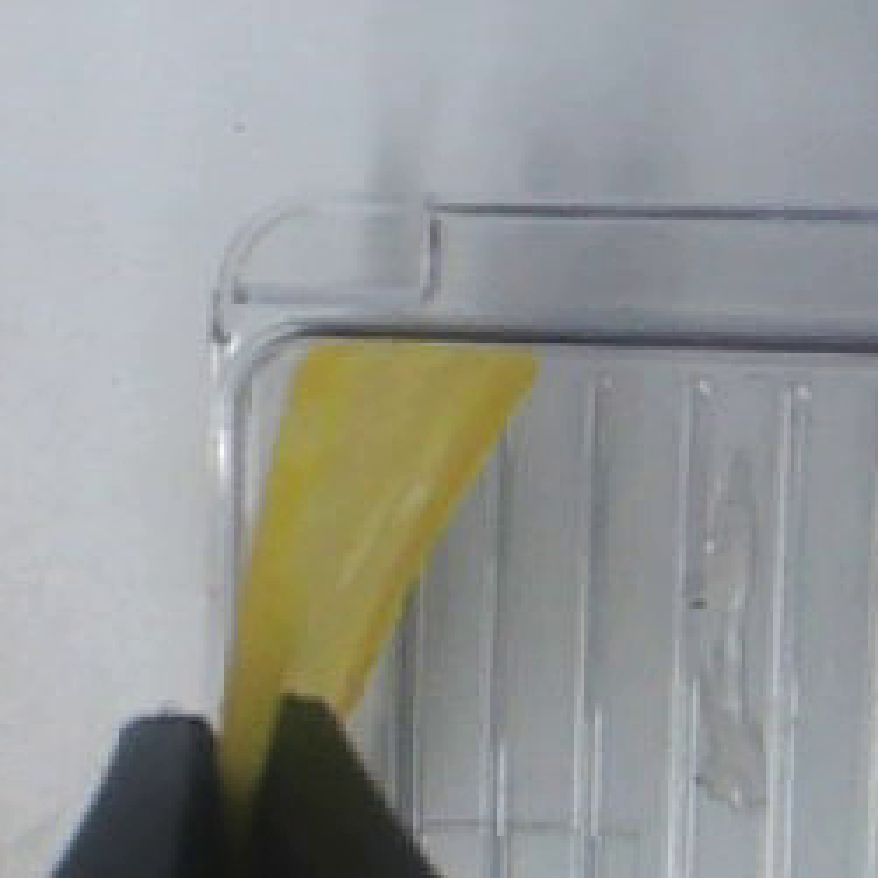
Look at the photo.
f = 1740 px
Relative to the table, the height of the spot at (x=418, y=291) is 0.00m.
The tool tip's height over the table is 0.10m.
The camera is 0.21m above the table.
